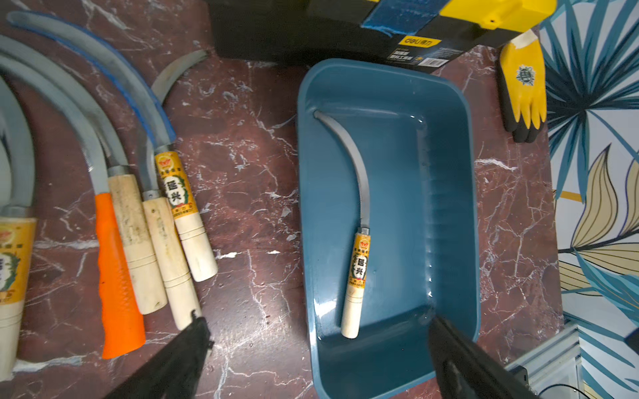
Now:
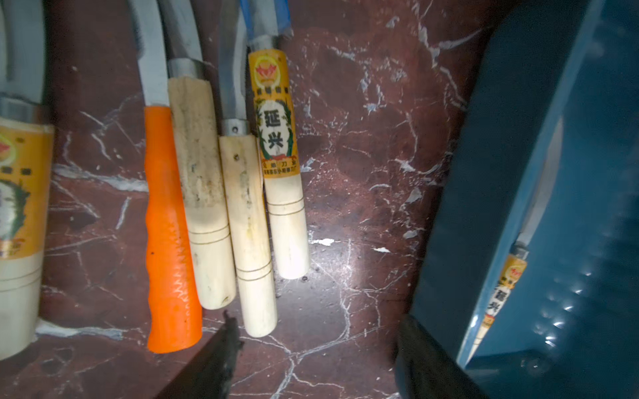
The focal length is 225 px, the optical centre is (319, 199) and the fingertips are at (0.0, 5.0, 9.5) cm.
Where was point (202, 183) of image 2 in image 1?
[133, 229]
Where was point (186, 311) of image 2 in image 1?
[130, 320]
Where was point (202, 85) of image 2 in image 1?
[128, 177]
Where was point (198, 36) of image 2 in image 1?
[124, 153]
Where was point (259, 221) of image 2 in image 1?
[174, 246]
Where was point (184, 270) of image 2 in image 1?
[127, 290]
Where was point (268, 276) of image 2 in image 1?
[187, 282]
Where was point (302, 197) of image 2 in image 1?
[201, 226]
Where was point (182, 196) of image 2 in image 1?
[121, 240]
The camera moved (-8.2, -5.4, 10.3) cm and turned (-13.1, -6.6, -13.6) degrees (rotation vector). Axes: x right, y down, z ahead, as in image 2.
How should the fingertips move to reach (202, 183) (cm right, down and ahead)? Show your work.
Same point in image 1: (133, 229)
Lens distortion: small, but non-square pixels can throw off triangulation
Depth by eye ≈ 12.4 cm
Right of the camera = (x − centre x) × depth / focal length = (202 − 319) × 12.4 / 225 = -6.4 cm
Down from the camera = (y − centre y) × depth / focal length = (183 − 199) × 12.4 / 225 = -0.9 cm
From the fingertips = (right, down, depth) − fingertips = (-6.4, -0.9, 12.4) − (0.0, 5.0, 9.5) = (-6.4, -5.9, 2.9) cm
Would the fingertips close on that exact spot? no
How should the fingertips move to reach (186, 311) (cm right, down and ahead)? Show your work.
Same point in image 1: (130, 320)
Lens distortion: small
Without the rotation = (130, 320) rotated by (13.1, 6.6, 13.6) degrees = (167, 217)
Shift in y = 217 − 311 = -94 px
Pixels from centre = 217 − 199 = 18 px
Depth = (focal length × move down − pixels from centre × move ahead) / shift = (225 × (-5.4) − 18 × 10.3) / (-94) = (-1215 − 185.4) / (-94) = -1400.4 / (-94) = 14.9 cm
Right of the camera ≈ -8.8 cm
Down from the camera ≈ 7.0 cm
From the fingertips = (right, down, depth) − fingertips = (-8.8, 7.0, 14.9) − (0.0, 5.0, 9.5) = (-8.8, 2.0, 5.4) cm
Would the fingertips close on that exact spot? no
